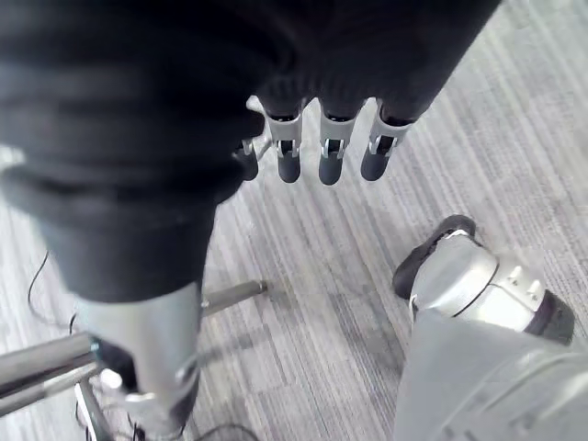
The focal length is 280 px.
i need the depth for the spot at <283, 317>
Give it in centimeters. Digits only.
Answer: 63.8
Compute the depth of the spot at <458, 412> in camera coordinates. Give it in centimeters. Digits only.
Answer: 15.0
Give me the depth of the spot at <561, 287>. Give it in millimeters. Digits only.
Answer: 465
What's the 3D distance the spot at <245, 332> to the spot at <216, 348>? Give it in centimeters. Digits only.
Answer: 10.0
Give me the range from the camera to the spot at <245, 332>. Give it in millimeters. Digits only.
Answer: 671
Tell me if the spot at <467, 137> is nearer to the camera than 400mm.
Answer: no
